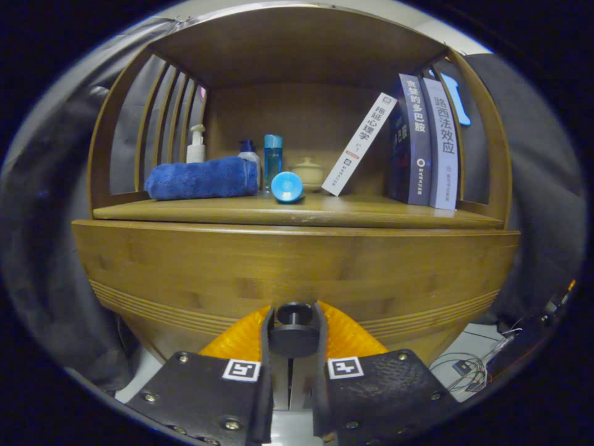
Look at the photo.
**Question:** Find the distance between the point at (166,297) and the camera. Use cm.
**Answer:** 14.0 cm or so.

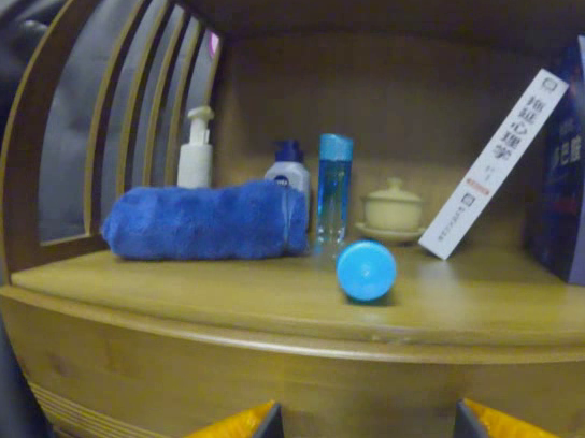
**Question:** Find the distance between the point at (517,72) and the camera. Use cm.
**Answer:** 42.0 cm or so.

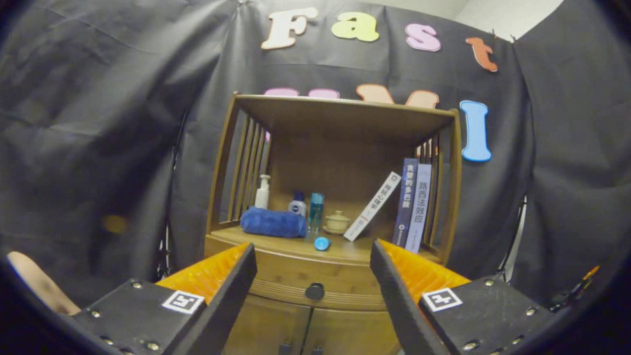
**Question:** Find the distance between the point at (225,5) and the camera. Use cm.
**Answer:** 88.3 cm or so.

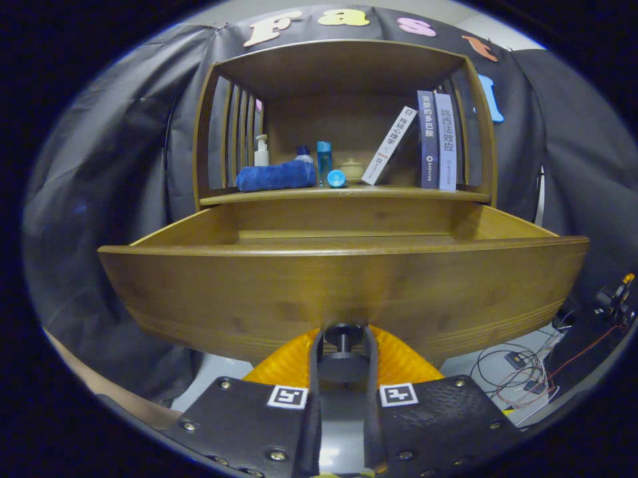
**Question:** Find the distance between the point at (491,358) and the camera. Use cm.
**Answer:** 29.1 cm or so.

